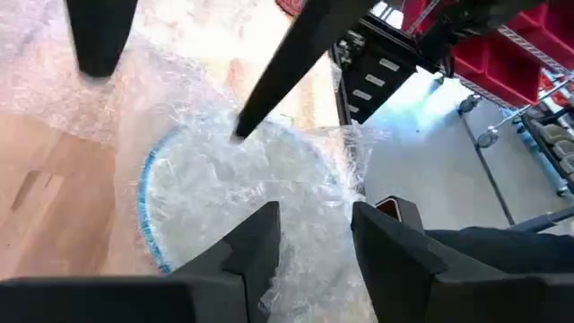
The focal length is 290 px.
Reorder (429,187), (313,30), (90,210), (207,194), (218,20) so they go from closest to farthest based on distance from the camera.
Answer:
(313,30)
(207,194)
(90,210)
(218,20)
(429,187)

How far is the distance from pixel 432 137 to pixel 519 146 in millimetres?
1283

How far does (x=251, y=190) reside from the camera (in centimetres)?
12.4

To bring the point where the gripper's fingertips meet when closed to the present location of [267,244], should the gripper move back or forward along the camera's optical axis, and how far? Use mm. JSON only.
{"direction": "back", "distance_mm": 29}

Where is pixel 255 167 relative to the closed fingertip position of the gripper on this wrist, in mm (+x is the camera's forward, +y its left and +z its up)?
(20, 25, 18)

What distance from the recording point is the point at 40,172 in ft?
0.538

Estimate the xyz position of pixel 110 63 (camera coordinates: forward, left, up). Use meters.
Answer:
(0.090, 0.056, 0.032)

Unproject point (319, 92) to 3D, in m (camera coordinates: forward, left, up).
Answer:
(0.337, -0.035, 0.083)

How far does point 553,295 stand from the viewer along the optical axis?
35 mm

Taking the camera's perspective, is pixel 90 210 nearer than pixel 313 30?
No

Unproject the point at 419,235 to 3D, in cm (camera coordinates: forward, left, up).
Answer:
(7.6, -3.4, -1.9)

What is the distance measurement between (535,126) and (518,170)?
73.5cm

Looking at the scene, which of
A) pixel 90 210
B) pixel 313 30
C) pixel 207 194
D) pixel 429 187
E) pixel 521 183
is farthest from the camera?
pixel 521 183

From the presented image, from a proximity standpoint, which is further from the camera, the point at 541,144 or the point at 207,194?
the point at 541,144

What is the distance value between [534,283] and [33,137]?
23.0 cm

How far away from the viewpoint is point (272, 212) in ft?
0.309

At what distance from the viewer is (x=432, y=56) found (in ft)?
1.855

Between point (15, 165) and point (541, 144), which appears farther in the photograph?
point (541, 144)

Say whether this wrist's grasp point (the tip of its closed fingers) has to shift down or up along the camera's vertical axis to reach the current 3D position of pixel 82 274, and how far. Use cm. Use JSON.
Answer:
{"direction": "down", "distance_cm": 3.8}

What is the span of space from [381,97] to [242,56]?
16.38 inches

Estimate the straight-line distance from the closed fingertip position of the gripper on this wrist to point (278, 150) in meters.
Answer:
0.039

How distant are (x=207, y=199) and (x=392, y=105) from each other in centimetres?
191.6

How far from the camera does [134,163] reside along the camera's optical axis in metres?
0.190

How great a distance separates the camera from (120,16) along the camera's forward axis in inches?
3.11

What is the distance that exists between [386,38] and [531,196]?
2.269m

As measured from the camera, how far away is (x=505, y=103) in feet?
6.185

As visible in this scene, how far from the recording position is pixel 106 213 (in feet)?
0.557
